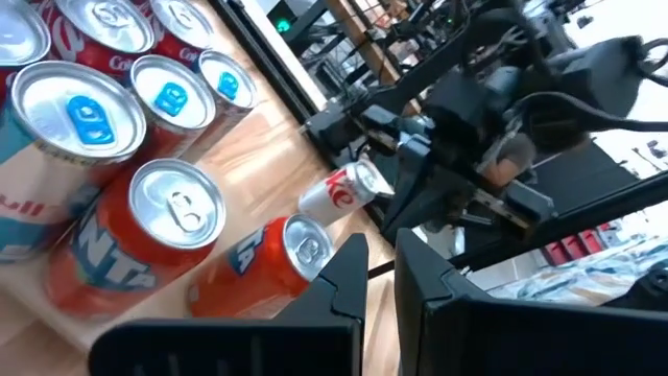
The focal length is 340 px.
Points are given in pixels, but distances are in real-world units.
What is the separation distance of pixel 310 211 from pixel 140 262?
0.36 m

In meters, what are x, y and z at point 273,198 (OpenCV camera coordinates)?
(-0.093, 0.012, 0.509)

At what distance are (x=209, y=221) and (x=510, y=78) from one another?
0.915 feet

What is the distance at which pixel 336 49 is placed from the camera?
2573 mm

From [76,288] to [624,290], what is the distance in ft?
8.38

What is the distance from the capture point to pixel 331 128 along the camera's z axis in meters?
0.67

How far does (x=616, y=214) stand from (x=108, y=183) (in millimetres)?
706

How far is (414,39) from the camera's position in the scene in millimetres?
1836

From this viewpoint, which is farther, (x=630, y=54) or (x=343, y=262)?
(x=630, y=54)

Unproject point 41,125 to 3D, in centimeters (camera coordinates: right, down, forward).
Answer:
(-12.2, -2.7, 13.9)

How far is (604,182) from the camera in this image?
3.11 meters

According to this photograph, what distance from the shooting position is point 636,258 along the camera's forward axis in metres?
2.16

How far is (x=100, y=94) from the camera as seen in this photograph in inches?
6.57

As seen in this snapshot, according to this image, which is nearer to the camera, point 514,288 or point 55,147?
point 55,147

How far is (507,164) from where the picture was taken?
27.3 centimetres

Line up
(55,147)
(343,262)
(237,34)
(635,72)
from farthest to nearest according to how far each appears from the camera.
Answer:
(237,34)
(635,72)
(55,147)
(343,262)

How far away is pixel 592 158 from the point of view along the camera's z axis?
349.5cm

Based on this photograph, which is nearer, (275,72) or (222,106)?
(222,106)

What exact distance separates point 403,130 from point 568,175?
3.88 meters

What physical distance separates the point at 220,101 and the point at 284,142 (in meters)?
0.37

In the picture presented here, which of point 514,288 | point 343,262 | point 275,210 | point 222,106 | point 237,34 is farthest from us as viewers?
point 514,288

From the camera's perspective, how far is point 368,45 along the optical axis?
1573mm

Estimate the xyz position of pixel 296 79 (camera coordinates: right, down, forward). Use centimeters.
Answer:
(-8.5, -24.0, 73.2)
